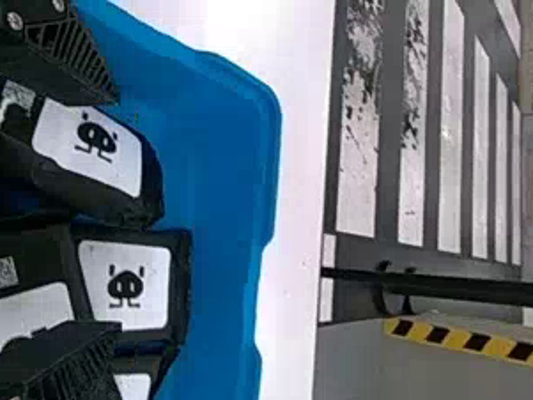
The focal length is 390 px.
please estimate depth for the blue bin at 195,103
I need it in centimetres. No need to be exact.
30 cm
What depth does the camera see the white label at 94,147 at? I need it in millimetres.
224 mm
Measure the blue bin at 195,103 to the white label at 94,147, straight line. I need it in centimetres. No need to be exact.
10 cm
